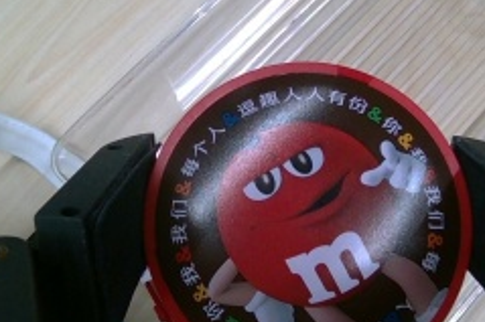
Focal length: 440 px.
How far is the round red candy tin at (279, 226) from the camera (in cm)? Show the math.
Physical span ≈ 6.3 cm
Edges: (147, 226), (469, 226)
Span in the image = 469 − 147 = 322 px
Distance = focal length × physical span ÷ span in the image = 440 × 6.3 ÷ 322 = 8.6 cm
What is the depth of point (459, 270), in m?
0.09
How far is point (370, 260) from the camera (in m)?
0.08
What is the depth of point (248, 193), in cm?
8.6
